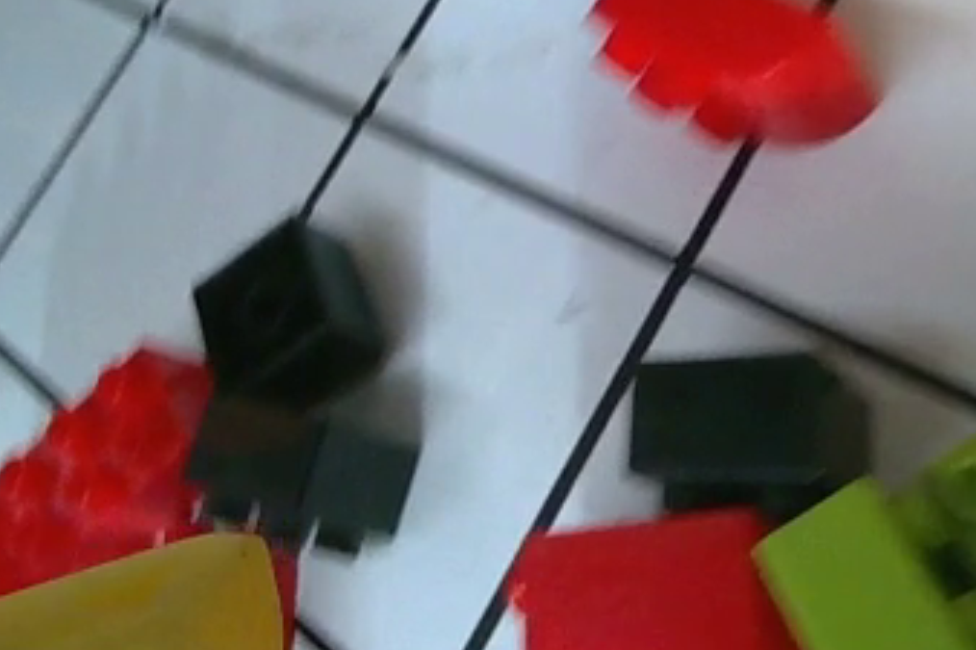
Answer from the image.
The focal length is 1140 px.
Prompt: Lining up with the rounded red brick at <729, 50> — what's the left/right and up/down move for the gripper? I need it in centimetres.
Response: Shift 1.9 centimetres to the right and 0.1 centimetres up.

Prompt: How far forward along the tool axis does the rounded red brick at <729, 50> sit relative to the gripper's fingertips? I need it in centimetres.
Response: Estimated 12.2 centimetres.

